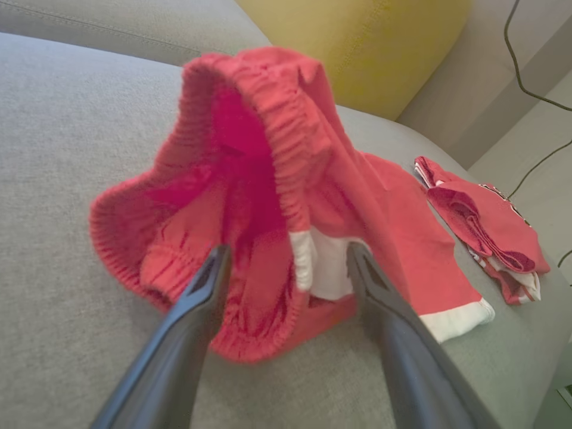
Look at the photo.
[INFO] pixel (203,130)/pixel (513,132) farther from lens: Pixel (513,132).
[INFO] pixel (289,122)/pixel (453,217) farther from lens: Pixel (453,217).
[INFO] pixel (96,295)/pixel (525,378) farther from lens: Pixel (525,378).
